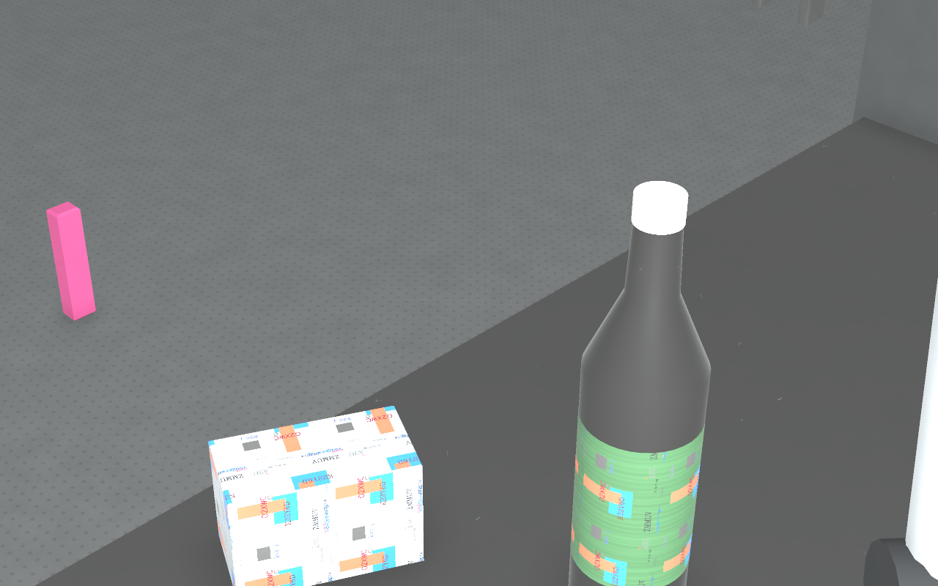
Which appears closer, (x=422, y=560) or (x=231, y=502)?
(x=231, y=502)

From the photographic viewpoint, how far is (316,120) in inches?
127.61

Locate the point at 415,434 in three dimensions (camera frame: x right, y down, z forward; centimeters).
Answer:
(-4.0, 10.6, 113.0)

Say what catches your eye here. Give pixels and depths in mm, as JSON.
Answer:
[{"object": "box", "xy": [319, 499], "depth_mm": 957}]

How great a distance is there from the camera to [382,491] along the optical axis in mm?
970

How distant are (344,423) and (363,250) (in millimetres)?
1803

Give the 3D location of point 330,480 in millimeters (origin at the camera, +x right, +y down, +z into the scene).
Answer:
(-88, 119, 956)

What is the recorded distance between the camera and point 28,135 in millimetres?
3176

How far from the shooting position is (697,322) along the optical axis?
4.122 ft

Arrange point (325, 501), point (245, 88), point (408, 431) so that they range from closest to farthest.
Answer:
point (325, 501) → point (408, 431) → point (245, 88)

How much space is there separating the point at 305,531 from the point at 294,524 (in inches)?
0.40

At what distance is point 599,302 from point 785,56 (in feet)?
7.891

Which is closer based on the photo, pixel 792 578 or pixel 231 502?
pixel 231 502

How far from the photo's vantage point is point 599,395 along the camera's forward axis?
34.28 inches

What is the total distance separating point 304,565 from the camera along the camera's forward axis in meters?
0.983

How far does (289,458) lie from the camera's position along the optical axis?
974 mm

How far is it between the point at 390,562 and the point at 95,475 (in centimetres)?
135.0

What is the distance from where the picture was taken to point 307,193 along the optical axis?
2.973 m
